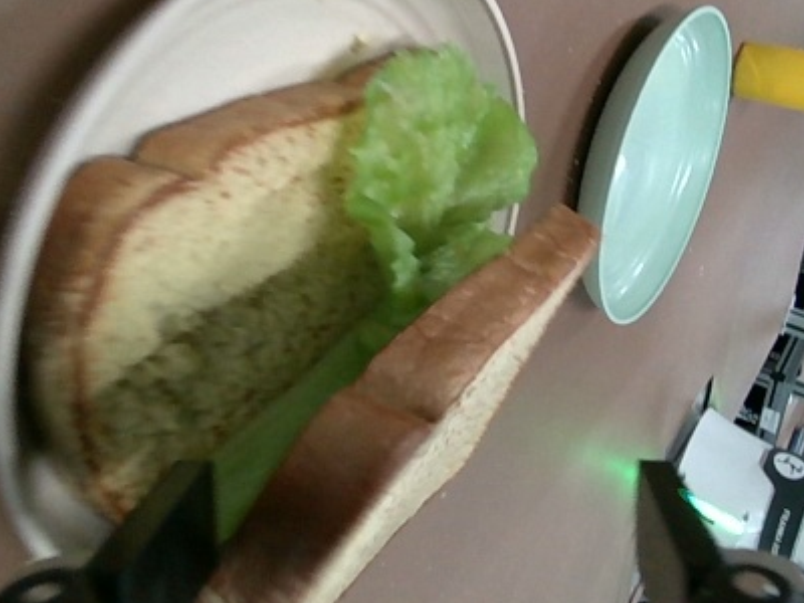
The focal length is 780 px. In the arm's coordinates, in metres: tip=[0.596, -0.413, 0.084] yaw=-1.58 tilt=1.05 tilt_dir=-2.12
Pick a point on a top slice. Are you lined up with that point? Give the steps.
Top slice: pixel (411, 473)
Where the gripper would land, going straight down: (201, 354)
Error right in the image ~ -0.003 m
Error up in the image ~ 0.005 m (as if seen from straight overhead; perspective puts the point's pixel below the landing spot)
Image right, in the arm's axes = (cos(yaw), sin(yaw)) = (cos(-1.58), sin(-1.58)) = (-0.009, -1.000)
Image up, in the arm's axes = (-sin(yaw), cos(yaw)) = (1.000, -0.009)
Move = error right * image right + error up * image up = -0.003 * (-0.009, -1.000) + 0.005 * (1.000, -0.009) = (0.005, 0.003) m
Target = tip + move = (0.596, -0.413) + (0.005, 0.003) = (0.601, -0.410) m
Distance to move = sqrt(0.005**2 + 0.003**2) = 0.006 m
Lined up (within 0.02 m)? 0.006 < 0.02, so yes
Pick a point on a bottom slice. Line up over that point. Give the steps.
Bottom slice: pixel (202, 298)
Where the gripper would land, going straight down: (201, 354)
Error right in the image ~ 0.005 m
Error up in the image ~ 0.015 m
Image right, in the arm's axes = (cos(yaw), sin(yaw)) = (cos(-1.58), sin(-1.58)) = (-0.009, -1.000)
Image up, in the arm's axes = (-sin(yaw), cos(yaw)) = (1.000, -0.009)
Move = error right * image right + error up * image up = 0.005 * (-0.009, -1.000) + 0.015 * (1.000, -0.009) = (0.015, -0.005) m
Target = tip + move = (0.596, -0.413) + (0.015, -0.005) = (0.611, -0.418) m
Distance to move = sqrt(0.015**2 + (-0.005)**2) = 0.016 m
Already lined up (within 0.02 m)? 0.016 < 0.02, so yes
